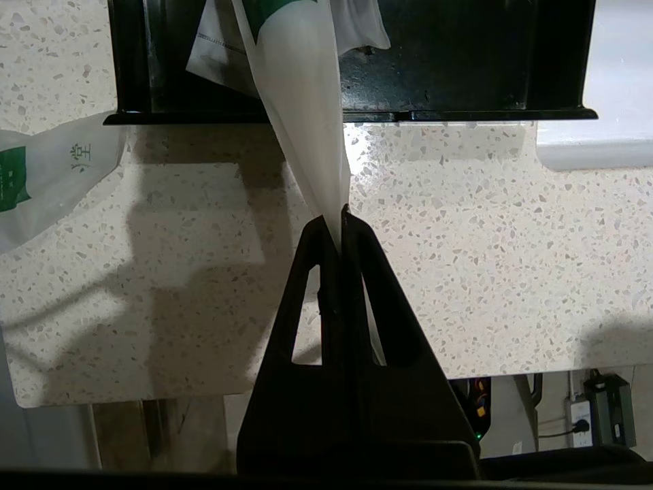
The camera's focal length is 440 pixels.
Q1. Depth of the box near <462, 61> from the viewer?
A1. 23.0 cm

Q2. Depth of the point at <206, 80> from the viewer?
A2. 21.7 cm

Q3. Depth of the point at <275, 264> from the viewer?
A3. 25.8 cm

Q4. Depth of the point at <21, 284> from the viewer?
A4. 24.4 cm

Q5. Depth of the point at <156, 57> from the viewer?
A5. 21.3 cm

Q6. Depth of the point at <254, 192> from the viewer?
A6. 24.7 cm

